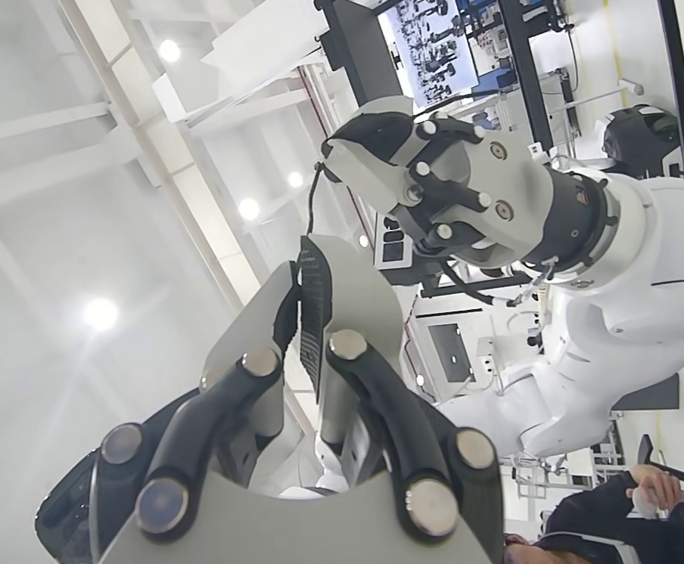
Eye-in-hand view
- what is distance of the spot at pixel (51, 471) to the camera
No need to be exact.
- It's roughly 2.34 m from the lens.
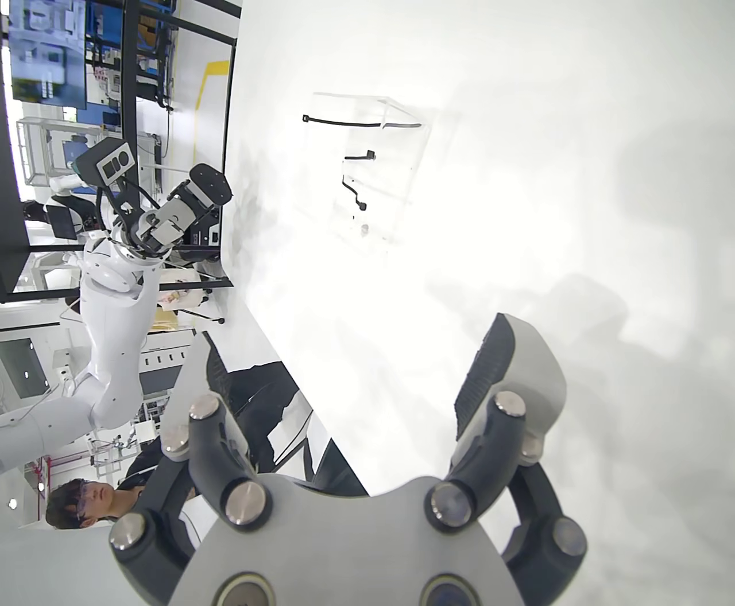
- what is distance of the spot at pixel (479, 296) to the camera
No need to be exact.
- It's roughly 0.18 m from the lens.
